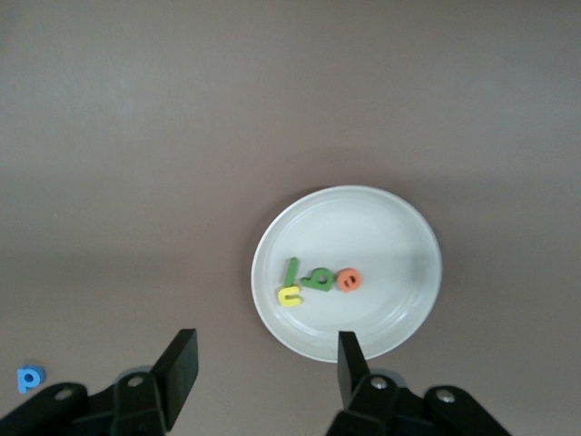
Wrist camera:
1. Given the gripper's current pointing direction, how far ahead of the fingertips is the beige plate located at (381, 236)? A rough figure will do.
Roughly 22 cm ahead of the tips.
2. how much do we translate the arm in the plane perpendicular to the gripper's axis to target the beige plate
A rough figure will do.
11 cm to the right and 2 cm up.
